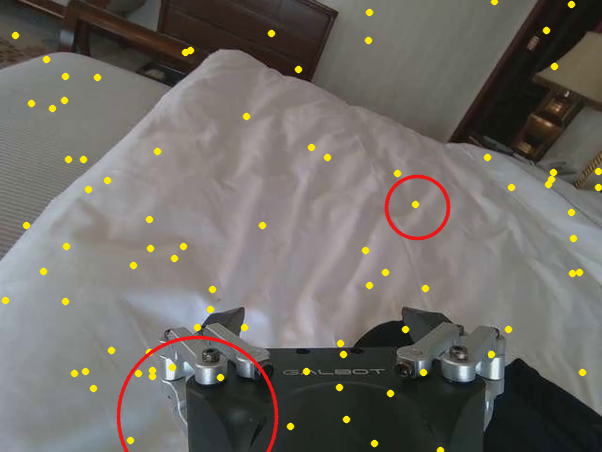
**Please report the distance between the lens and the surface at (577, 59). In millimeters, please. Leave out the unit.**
2053

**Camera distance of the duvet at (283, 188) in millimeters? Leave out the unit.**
623

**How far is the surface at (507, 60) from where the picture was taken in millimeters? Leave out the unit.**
3145

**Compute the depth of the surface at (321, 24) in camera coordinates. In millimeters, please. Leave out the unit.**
2627

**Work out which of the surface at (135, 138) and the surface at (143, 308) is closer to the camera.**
surface at (143, 308)

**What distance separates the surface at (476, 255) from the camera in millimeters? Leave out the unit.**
720

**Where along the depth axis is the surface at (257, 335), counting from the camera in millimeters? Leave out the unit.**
370

